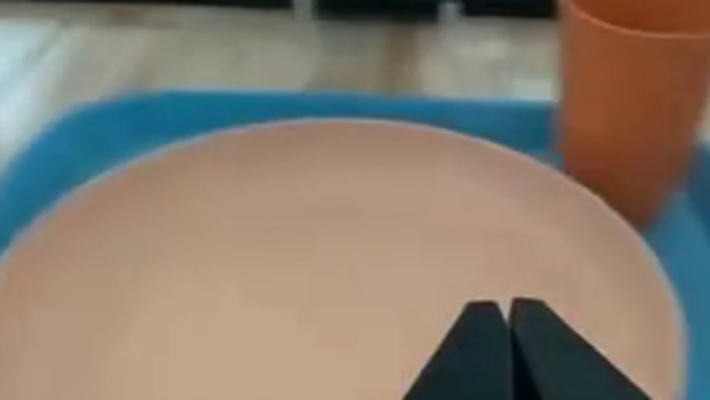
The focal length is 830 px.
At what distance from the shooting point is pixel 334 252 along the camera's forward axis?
0.36 m

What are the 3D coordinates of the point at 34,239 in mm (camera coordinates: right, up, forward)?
(-114, -14, 309)

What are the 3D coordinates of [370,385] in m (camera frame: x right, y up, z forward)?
(0.006, -0.065, 0.296)

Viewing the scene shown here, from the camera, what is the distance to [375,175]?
0.39 meters

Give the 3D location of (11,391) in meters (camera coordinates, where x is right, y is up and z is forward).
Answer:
(-0.105, -0.059, 0.266)

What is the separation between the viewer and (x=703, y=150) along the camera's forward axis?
1.297 ft

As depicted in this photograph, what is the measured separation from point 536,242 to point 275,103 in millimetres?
159

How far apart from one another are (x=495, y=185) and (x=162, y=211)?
144 millimetres

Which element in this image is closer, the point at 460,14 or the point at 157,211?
the point at 157,211

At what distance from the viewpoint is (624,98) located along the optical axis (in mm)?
344

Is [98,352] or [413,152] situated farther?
[413,152]

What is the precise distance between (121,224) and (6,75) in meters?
0.22

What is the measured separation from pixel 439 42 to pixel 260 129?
0.670 feet

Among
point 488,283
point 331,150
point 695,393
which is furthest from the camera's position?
point 331,150

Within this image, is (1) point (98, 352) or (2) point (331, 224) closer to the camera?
(1) point (98, 352)

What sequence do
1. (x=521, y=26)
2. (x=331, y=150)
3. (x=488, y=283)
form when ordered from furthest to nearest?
(x=521, y=26) → (x=331, y=150) → (x=488, y=283)

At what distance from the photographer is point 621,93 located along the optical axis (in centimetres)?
34.2

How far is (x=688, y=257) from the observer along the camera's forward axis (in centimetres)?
35.7

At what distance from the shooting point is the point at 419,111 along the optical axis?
42.6cm

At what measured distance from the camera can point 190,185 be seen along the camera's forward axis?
36.3 cm

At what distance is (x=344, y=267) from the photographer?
351 mm

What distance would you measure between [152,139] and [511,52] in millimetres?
240

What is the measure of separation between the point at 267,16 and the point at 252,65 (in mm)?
83
